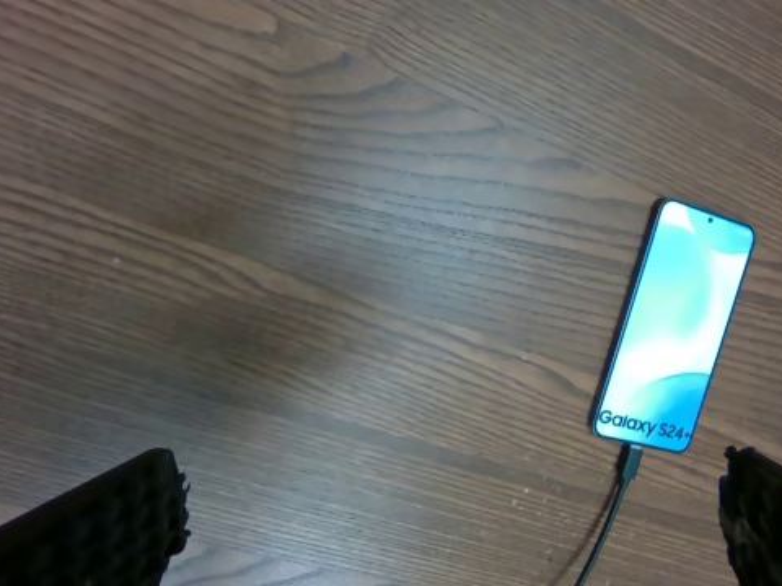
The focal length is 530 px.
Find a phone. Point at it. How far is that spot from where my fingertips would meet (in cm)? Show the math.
Where the fingertips would meet: at (432, 481), depth ~ 9.5 cm
Phone: at (699, 246), depth ~ 33.6 cm
Forward = object depth - fingertip depth = 33.6 - 9.5 = 24.1 cm
Right of the fingertips ~ 16.8 cm
Down from the fingertips ~ -6.4 cm
Distance = sqrt(forward**2 + right**2 + down**2) = sqrt(24.1**2 + 16.8**2 + (-6.4)**2) = 30.1 cm
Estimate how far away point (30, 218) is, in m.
0.26
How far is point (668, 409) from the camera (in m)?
0.35
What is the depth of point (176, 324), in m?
0.28
